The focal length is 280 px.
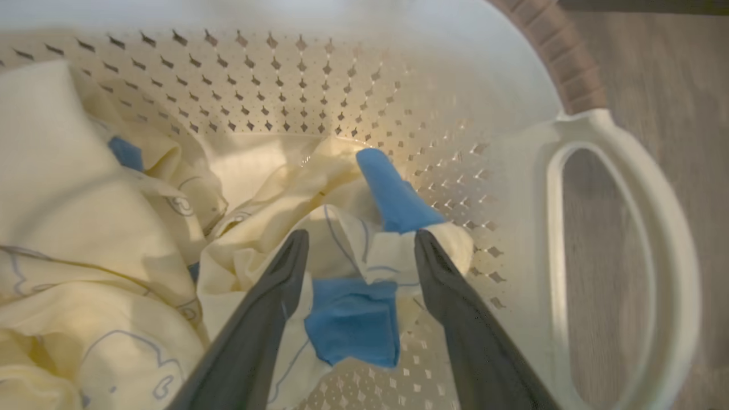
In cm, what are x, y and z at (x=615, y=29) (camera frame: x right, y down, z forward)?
(29.4, -19.9, 30.8)

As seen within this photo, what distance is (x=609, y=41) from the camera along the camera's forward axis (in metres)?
0.304

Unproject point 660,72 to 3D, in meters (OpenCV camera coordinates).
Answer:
(0.374, -0.161, 0.328)

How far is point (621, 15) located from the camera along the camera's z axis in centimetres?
31.2

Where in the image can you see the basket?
[285, 85]

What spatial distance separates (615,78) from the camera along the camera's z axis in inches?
11.97

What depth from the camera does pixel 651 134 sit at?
0.317 meters

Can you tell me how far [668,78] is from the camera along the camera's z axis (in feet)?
1.087

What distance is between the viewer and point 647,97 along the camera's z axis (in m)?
0.318

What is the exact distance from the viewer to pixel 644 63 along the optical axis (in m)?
0.320

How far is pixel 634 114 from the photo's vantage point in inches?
12.19

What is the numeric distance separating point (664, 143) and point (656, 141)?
1.6 centimetres

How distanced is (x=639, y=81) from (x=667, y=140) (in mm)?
83
